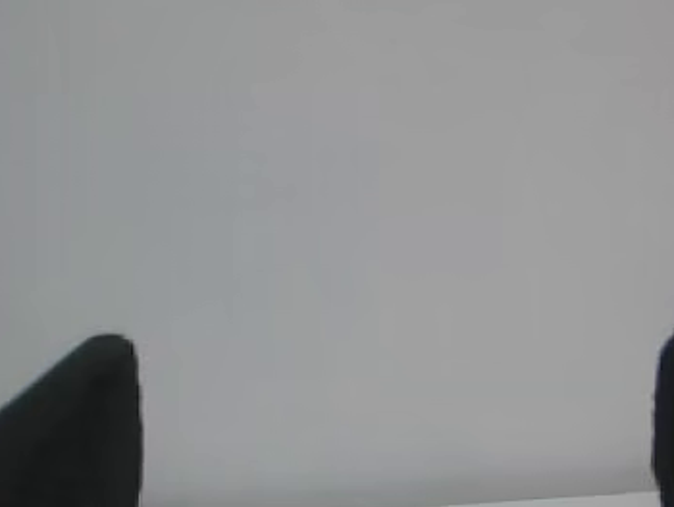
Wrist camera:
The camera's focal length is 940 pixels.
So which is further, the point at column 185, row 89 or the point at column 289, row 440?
The point at column 289, row 440
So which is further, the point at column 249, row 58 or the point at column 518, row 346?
The point at column 518, row 346
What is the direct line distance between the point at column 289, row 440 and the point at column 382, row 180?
6.3 inches
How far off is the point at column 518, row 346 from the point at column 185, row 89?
8.6 inches
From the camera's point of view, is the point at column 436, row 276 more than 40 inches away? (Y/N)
N
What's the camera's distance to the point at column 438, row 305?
19.4 inches
